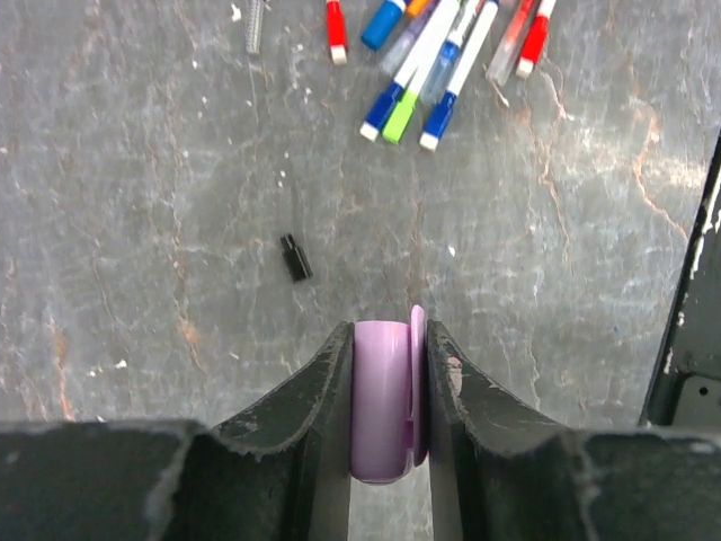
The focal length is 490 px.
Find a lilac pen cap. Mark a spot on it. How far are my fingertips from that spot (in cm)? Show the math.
Where the fingertips would meet: pixel (390, 333), depth ≈ 14.9 cm
Lilac pen cap: pixel (383, 399), depth ≈ 12.3 cm
Forward = object depth - fingertip depth = 12.3 - 14.9 = -2.6 cm
Right of the fingertips ≈ -0.2 cm
Down from the fingertips ≈ 1.4 cm
Straight-line distance = sqrt(forward^2 + right^2 + down^2) = sqrt((-2.6)^2 + (-0.2)^2 + 1.4^2) = 3.0 cm
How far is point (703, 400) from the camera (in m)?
0.337
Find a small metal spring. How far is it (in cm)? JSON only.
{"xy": [255, 25], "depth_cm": 34.1}
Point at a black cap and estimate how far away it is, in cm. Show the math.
Position in the image: (296, 257)
Opposite edges: (286, 233), (303, 280)
Size in the image = sqrt((303 - 286)^2 + (280 - 233)^2) = 50 px
Real size ≈ 3.5 cm
Distance = focal length * real size / size in the image = 490 * 3.5 / 50 = 34.3 cm
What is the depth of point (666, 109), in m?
0.336
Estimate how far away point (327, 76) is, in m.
0.342
